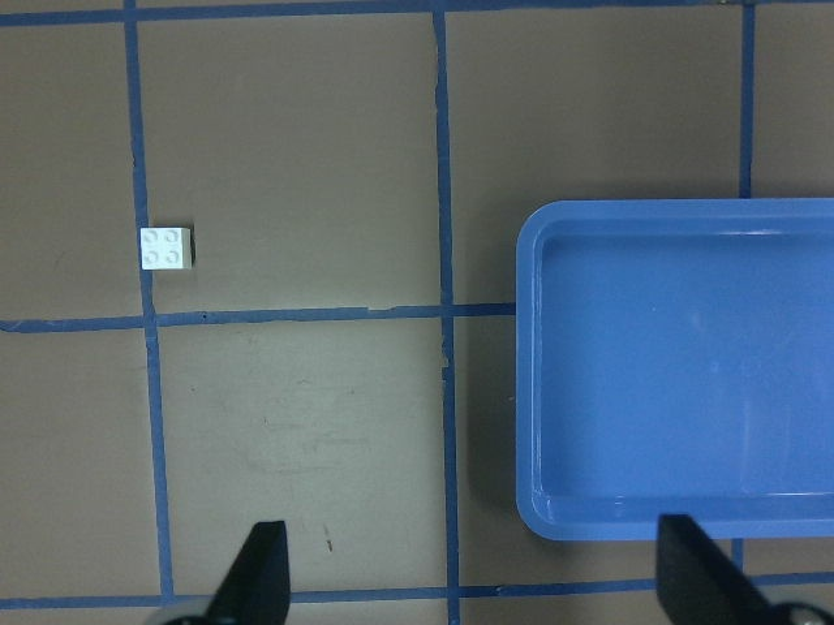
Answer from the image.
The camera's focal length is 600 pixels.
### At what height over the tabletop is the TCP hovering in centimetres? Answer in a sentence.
The fingertips are 33.5cm off the tabletop.

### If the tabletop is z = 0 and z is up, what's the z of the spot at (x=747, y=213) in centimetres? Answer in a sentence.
Measured up from the tabletop, the spot at (x=747, y=213) is at 3.2cm.

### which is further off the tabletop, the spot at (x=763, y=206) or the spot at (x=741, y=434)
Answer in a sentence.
The one that's higher is the spot at (x=763, y=206).

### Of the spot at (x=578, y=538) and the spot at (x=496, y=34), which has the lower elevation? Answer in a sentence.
Of the spot at (x=578, y=538) and the spot at (x=496, y=34), the spot at (x=496, y=34) is lower.

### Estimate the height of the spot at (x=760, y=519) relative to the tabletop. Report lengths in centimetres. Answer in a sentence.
Relative to the tabletop, the height of the spot at (x=760, y=519) is 2.0cm.

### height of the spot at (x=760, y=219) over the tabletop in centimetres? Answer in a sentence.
Measured up from the tabletop, the spot at (x=760, y=219) is at 2.9cm.

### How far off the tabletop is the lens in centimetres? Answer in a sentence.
The lens's height over the tabletop is 49.0cm.

